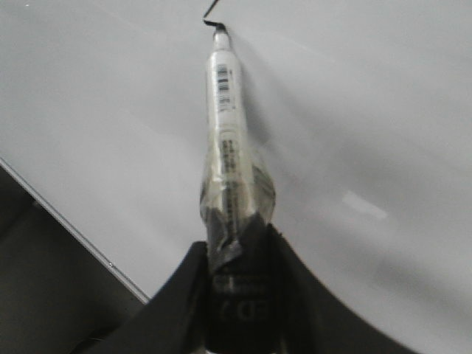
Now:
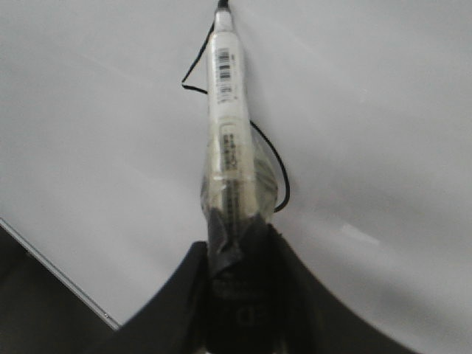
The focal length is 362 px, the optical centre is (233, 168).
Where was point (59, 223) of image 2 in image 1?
[65, 169]
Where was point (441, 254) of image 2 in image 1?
out of view
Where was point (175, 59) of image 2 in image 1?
out of view
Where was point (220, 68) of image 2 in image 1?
moved
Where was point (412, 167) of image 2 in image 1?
out of view
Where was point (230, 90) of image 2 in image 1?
moved
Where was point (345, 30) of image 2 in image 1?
out of view
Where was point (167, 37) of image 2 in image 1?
out of view
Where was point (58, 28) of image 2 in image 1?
out of view
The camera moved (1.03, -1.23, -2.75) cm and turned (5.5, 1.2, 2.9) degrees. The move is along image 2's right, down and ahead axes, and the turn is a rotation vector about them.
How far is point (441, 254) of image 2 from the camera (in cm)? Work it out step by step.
Same point in image 1: out of view, so can't triangulate
Estimated depth ≈ 15.2 cm
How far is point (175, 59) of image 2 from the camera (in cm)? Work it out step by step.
Same point in image 1: out of view, so can't triangulate
Estimated depth ≈ 19.0 cm
